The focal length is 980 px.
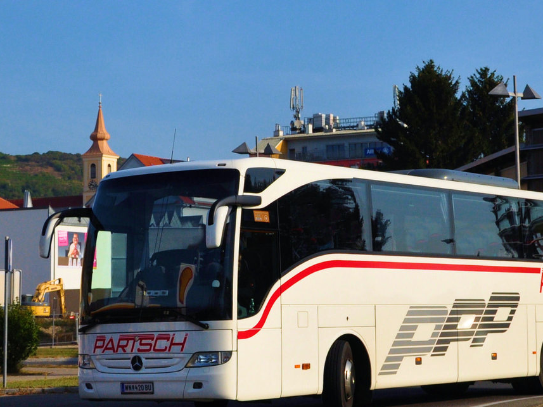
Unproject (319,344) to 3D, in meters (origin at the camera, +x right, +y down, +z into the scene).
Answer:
(0.66, 1.92, 13.37)

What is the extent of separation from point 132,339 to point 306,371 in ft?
7.78

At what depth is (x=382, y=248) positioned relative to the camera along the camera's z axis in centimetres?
1482

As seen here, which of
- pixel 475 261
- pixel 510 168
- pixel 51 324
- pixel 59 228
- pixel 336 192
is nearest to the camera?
pixel 336 192

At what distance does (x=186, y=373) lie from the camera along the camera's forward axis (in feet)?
39.5

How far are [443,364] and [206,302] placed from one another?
5327mm

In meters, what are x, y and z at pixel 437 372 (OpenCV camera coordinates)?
(2.66, 2.71, 15.63)

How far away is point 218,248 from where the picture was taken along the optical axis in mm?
12228

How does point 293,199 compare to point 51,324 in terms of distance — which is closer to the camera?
point 293,199

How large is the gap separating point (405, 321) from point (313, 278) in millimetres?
2392

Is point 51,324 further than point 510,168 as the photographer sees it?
Yes

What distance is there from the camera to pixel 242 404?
16.9 meters

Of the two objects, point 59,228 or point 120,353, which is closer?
point 120,353

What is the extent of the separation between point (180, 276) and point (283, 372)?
74.3 inches

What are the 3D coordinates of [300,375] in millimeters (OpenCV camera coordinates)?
(385, 2280, 12946)

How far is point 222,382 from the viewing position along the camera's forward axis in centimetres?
1190

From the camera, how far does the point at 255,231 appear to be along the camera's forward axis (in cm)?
1263

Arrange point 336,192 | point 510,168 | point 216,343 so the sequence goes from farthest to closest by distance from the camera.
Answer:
1. point 510,168
2. point 336,192
3. point 216,343

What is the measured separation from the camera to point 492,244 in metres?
17.3

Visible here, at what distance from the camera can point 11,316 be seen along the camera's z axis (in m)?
27.7

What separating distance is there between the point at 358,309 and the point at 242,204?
2.89 meters

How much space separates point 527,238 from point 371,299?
16.7 ft

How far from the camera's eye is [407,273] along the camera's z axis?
15235mm
